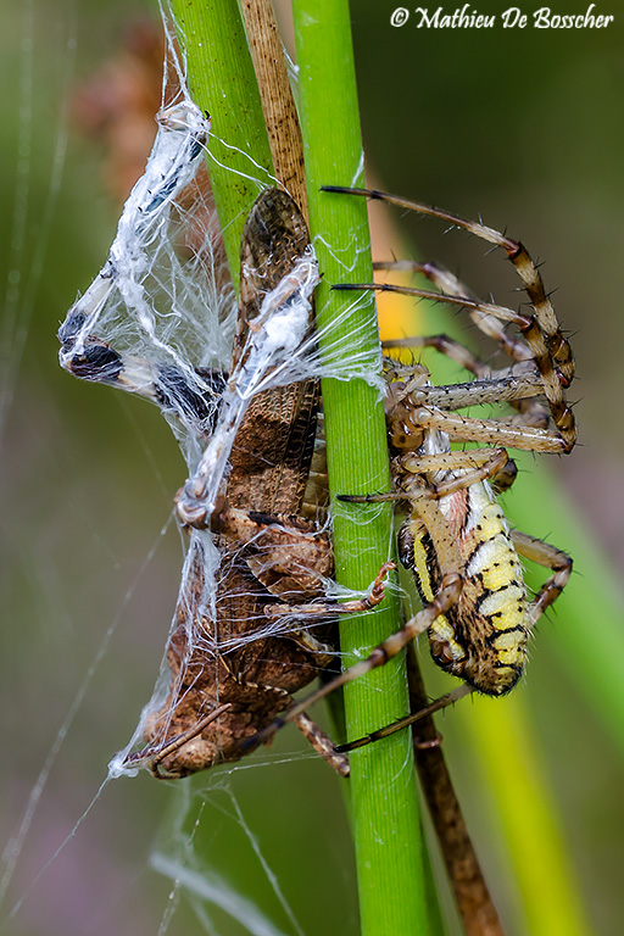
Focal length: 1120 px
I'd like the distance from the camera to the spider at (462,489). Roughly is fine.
5 cm
